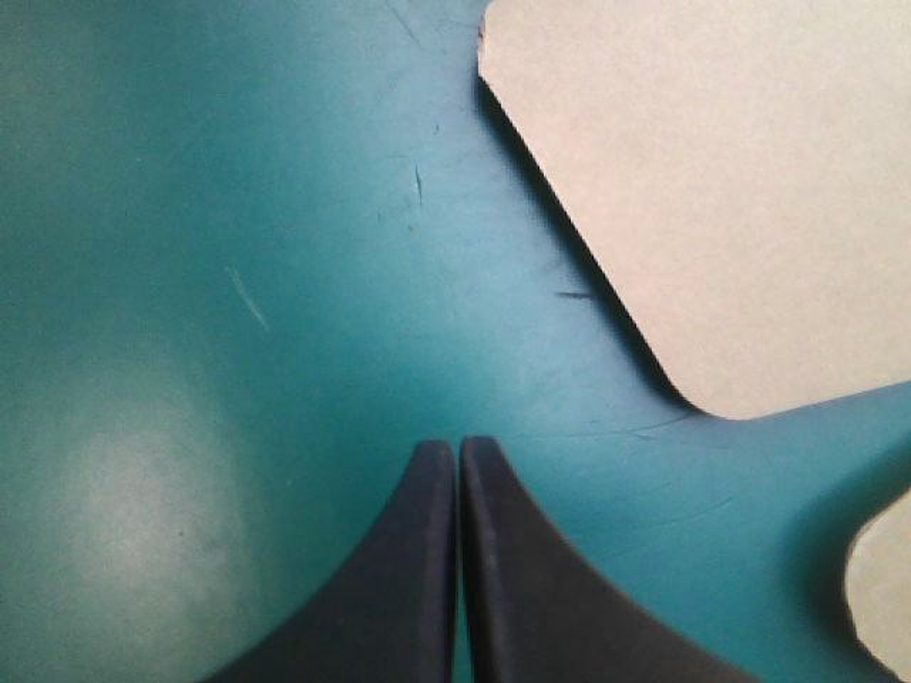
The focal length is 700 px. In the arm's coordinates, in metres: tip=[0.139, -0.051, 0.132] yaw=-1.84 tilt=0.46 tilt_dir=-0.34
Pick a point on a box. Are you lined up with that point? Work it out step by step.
Box: pixel (711, 184)
Going straight down, the gripper lands at: (448, 454)
Offset right in the picture: about 0.070 m
Offset up in the picture: about 0.068 m
Picture right, in the arm's axes = (cos(yaw), sin(yaw)) = (cos(-1.84), sin(-1.84)) = (-0.266, -0.964)
Picture up, in the arm's axes = (-sin(yaw), cos(yaw)) = (0.964, -0.266)
Move = offset right * picture right + offset up * picture up = 0.070 * (-0.266, -0.964) + 0.068 * (0.964, -0.266) = (0.047, -0.086) m
Goal = tip + move = (0.139, -0.051) + (0.047, -0.086) = (0.186, -0.137) m
Distance to move = sqrt(0.047^2 + (-0.086)^2) = 0.098 m
Lined up (within 0.02 m)? 0.098 >= 0.02, so no
